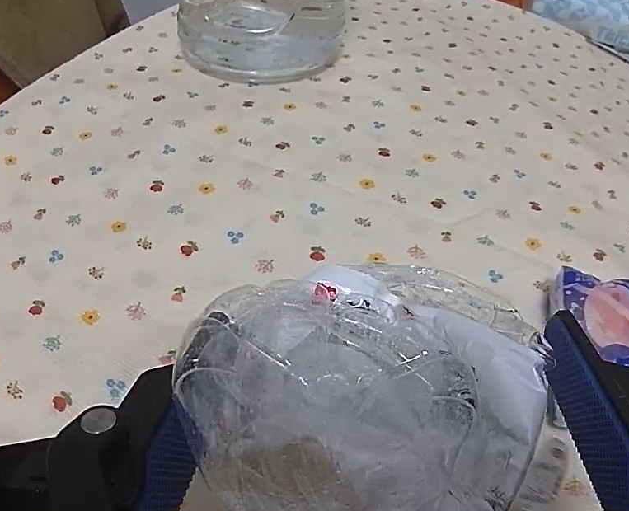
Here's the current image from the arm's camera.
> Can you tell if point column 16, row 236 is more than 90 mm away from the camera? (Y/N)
Y
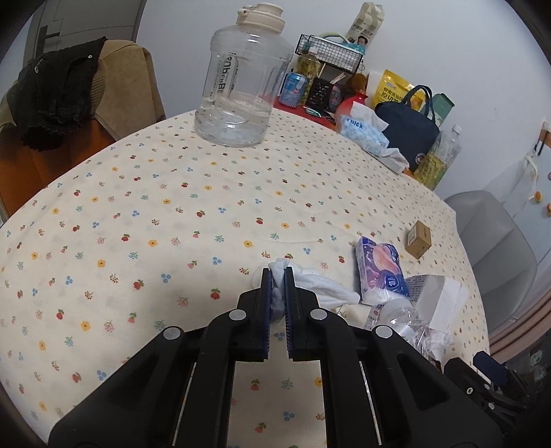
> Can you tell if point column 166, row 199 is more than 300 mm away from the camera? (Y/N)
N
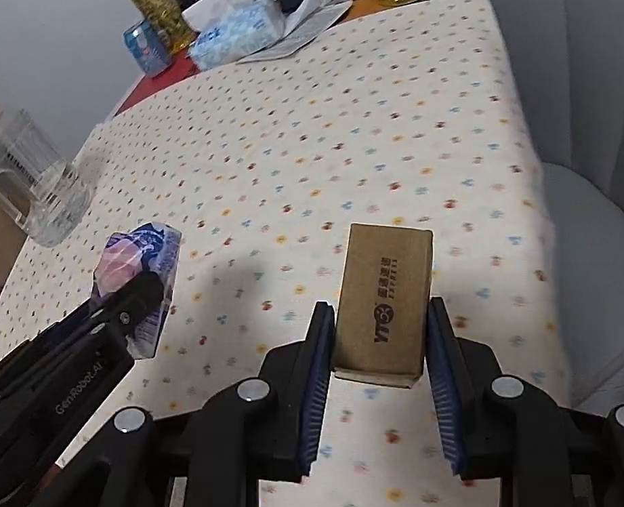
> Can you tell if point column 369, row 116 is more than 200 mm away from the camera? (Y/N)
Y
